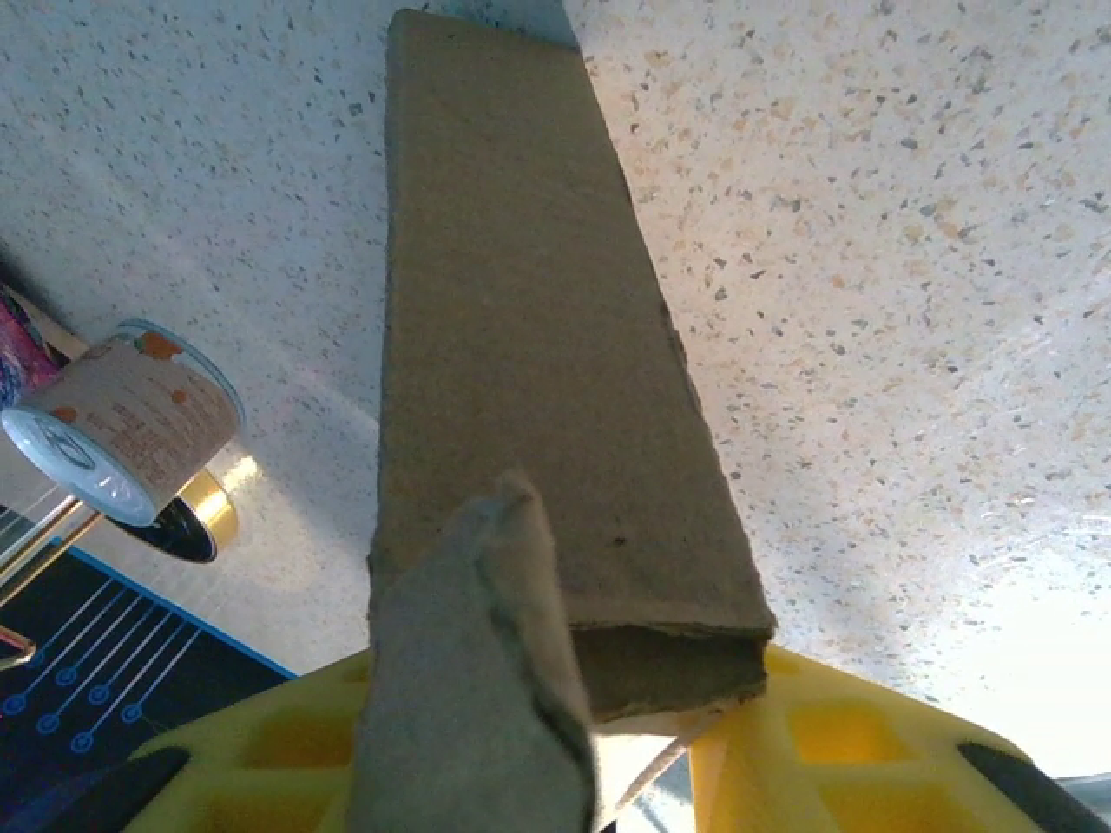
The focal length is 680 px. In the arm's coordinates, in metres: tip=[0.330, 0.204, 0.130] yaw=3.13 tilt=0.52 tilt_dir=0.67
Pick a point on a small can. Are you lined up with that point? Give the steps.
Small can: pixel (141, 412)
Where the gripper would land: (759, 252)
Offset right in the picture ≈ -0.235 m
Offset up in the picture ≈ -0.107 m
Picture right, in the arm's axes = (cos(yaw), sin(yaw)) = (cos(3.13), sin(3.13)) = (-1.000, 0.012)
Picture up, in the arm's axes = (-sin(yaw), cos(yaw)) = (-0.012, -1.000)
Move = offset right × picture right + offset up × picture up = -0.235 × (-1.000, 0.012) + (-0.107) × (-0.012, -1.000) = (0.236, 0.104) m
Target = tip + move = (0.330, 0.204) + (0.236, 0.104) = (0.566, 0.308) m
Length of the move = √(0.236² + 0.104²) = 0.258 m
Lined up (within 0.02 m)? 0.258 ≥ 0.02, so no
